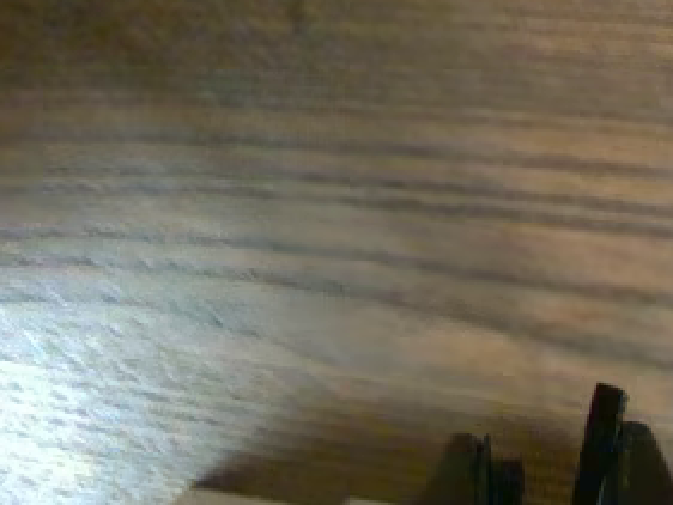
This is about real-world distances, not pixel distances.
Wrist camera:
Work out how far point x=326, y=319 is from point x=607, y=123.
The distance is about 55 mm.

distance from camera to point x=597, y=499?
Roughly 78 mm.

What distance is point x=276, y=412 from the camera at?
Around 140 mm.

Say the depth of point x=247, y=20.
120 mm or so.

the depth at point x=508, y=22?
Point x=508, y=22 sits about 107 mm away.

